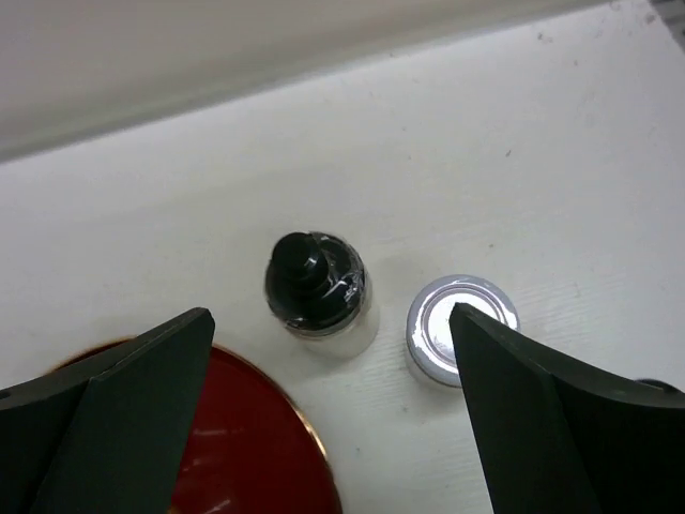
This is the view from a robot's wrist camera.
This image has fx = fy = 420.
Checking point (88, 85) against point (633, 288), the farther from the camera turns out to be point (88, 85).
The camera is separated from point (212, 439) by 12.5 inches.
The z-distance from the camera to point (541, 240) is 13.4 inches.
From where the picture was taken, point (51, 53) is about 14.9 inches away.
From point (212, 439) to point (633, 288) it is 13.4 inches.
